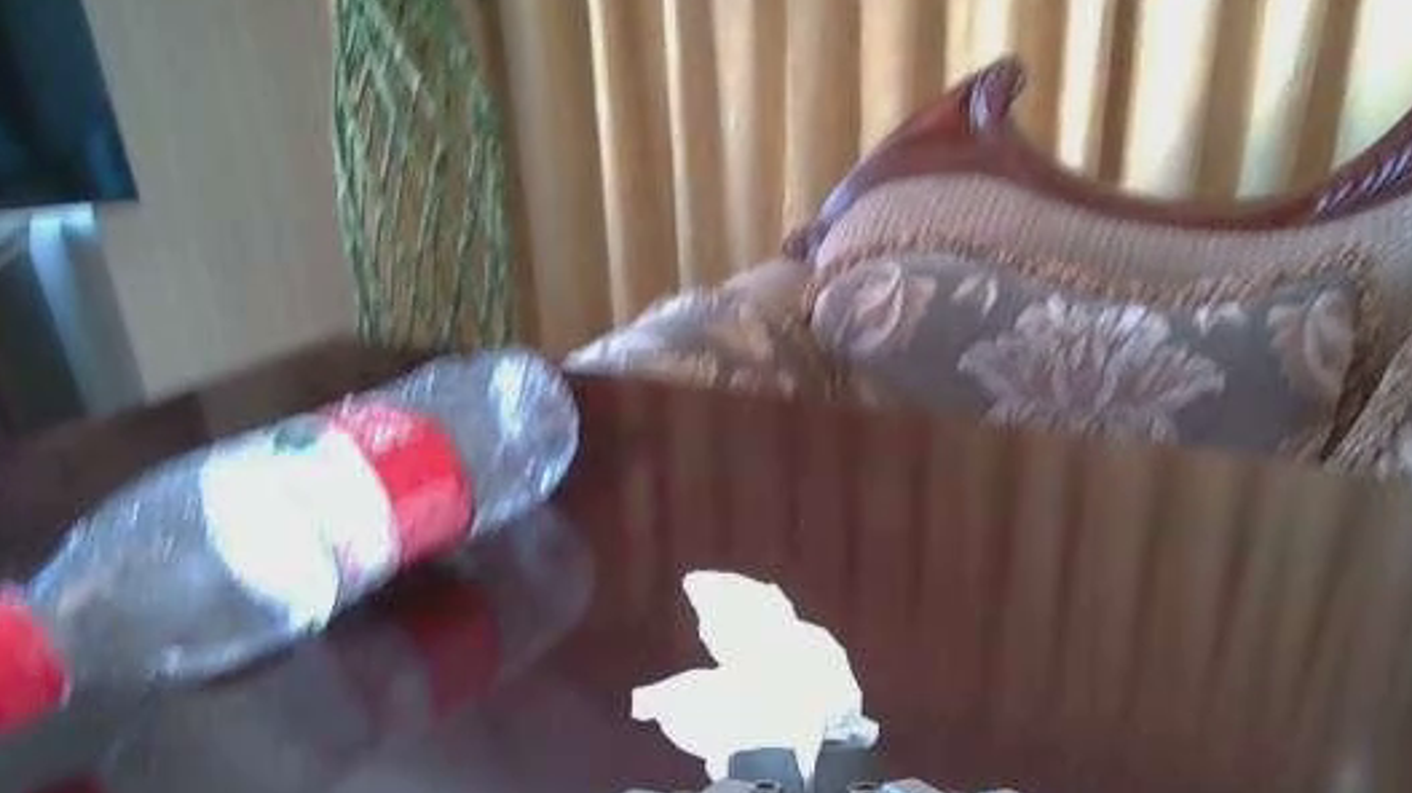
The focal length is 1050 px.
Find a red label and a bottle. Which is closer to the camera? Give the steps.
Red label: pixel (413, 459), depth ≈ 33.4 cm
Bottle: pixel (229, 553), depth ≈ 29.6 cm
Comparison: 29.6 < 33.4
Answer: bottle
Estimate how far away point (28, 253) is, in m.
2.070
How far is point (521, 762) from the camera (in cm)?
27.2
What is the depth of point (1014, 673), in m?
0.297
